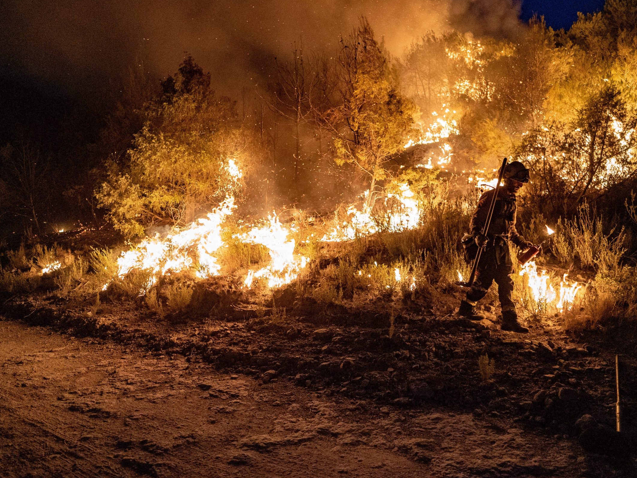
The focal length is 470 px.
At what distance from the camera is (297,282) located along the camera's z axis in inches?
295

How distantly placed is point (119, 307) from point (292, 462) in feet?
18.3

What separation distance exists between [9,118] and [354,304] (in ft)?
120

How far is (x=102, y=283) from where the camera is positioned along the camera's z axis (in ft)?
30.1

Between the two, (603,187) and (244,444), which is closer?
(244,444)

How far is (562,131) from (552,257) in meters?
3.72

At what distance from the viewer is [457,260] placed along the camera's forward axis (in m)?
7.01

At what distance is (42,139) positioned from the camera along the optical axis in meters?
31.5

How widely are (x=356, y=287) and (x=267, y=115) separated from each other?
20762 millimetres

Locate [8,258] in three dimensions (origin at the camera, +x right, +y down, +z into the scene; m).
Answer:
(-9.11, 0.57, 14.14)

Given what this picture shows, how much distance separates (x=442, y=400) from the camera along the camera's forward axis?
4096mm

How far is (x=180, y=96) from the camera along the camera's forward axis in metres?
13.0

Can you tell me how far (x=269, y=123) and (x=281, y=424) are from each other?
23.9 metres

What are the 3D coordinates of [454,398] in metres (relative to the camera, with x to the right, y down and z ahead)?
(1.22, 1.42, 4.09)

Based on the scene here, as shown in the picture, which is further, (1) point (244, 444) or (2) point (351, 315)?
(2) point (351, 315)

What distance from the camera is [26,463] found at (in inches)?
136

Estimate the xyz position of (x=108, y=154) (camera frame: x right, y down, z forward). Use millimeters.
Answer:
(-8521, -3454, 19413)

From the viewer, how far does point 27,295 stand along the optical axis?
9484mm

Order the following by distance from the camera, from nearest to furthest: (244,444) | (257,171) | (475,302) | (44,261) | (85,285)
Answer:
(244,444)
(475,302)
(85,285)
(44,261)
(257,171)

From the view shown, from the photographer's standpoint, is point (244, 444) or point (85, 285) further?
point (85, 285)

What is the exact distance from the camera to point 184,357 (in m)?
5.69

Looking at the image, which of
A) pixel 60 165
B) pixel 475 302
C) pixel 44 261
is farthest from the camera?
pixel 60 165

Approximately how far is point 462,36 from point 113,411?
22.9 metres
